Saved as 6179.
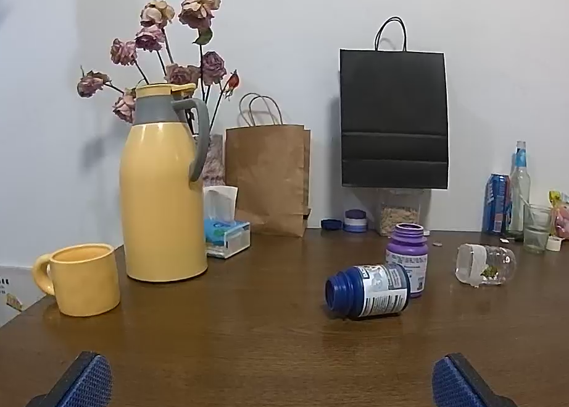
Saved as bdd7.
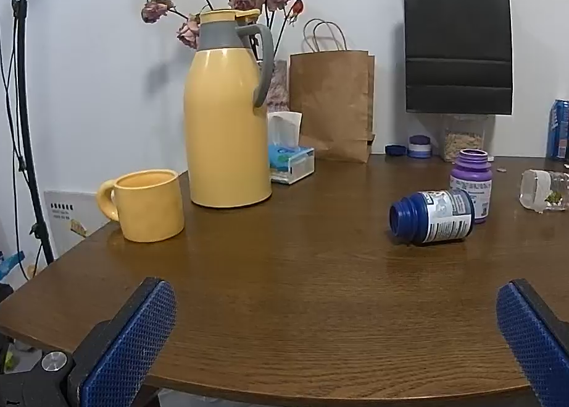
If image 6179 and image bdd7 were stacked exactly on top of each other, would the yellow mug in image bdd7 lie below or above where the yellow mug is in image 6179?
above
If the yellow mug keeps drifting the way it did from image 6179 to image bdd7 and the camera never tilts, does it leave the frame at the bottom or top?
top
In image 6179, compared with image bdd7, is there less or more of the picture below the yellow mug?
less
